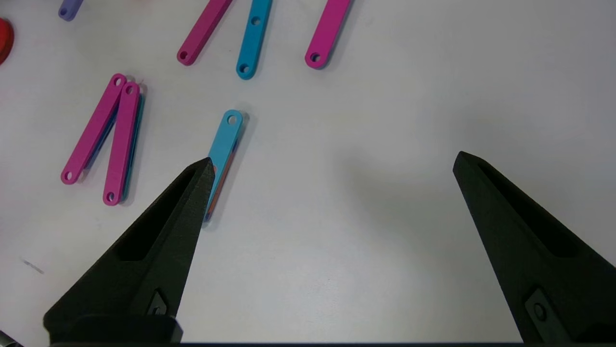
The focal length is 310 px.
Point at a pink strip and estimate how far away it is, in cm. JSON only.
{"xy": [103, 111], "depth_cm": 32.8}
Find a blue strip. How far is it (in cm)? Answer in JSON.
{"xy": [251, 58], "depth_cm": 30.2}
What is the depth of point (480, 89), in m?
0.26
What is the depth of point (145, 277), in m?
0.07
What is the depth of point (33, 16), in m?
0.39
